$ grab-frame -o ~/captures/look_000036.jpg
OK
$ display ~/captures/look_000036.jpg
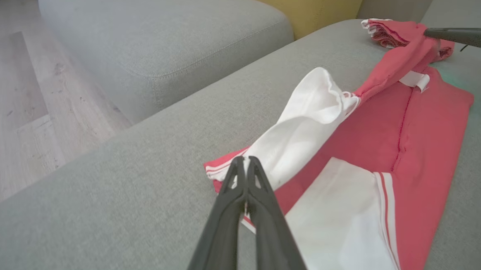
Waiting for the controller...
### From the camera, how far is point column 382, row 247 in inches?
6.6

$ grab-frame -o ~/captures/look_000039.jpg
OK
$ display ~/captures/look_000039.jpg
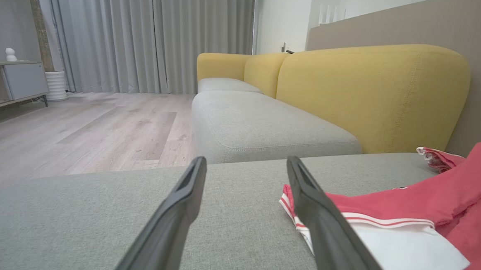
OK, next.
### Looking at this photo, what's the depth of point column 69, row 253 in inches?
7.8

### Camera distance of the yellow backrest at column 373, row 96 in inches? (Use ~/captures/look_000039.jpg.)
28.9

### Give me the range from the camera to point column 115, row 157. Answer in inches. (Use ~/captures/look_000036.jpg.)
10.4

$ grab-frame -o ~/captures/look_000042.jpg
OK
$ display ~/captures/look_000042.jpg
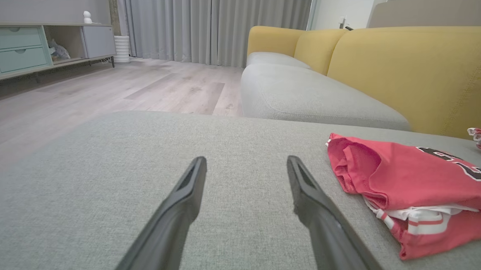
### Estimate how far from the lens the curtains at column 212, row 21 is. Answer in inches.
134.9

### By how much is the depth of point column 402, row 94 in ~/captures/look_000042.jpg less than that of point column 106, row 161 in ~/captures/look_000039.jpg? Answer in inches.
14.1

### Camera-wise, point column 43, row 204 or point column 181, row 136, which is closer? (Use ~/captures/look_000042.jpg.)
point column 43, row 204

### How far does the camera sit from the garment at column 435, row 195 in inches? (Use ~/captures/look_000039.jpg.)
10.1

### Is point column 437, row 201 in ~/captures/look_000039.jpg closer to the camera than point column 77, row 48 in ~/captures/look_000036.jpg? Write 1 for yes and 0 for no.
1

